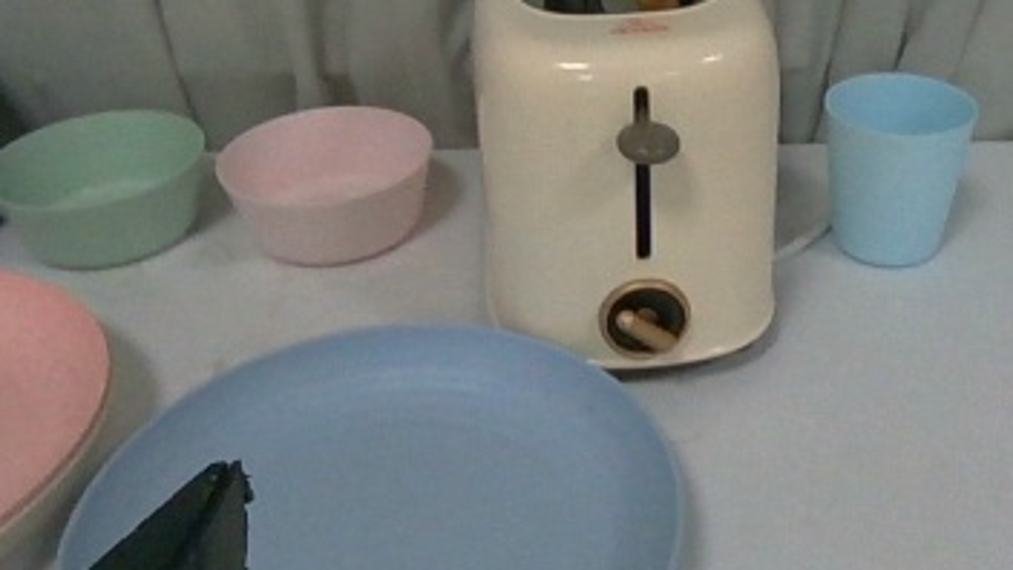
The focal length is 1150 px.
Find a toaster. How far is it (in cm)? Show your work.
Position in the image: (628, 125)
Endpoints: (479, 138), (775, 138)
Size in the image = 775 - 479 = 296 px
Real size ≈ 12.5 cm
Distance = focal length * real size / size in the image = 1150 * 12.5 / 296 = 48.6 cm
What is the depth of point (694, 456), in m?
0.482
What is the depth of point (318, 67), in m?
0.683
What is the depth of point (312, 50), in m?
0.673
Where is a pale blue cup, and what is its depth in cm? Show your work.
Position in the image: (910, 200)
Endpoints: (902, 73), (902, 266)
Size in the image = 266 - 73 = 193 px
Real size ≈ 10.4 cm
Distance = focal length * real size / size in the image = 1150 * 10.4 / 193 = 62.0 cm
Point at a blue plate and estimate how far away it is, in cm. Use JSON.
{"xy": [470, 499], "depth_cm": 45.7}
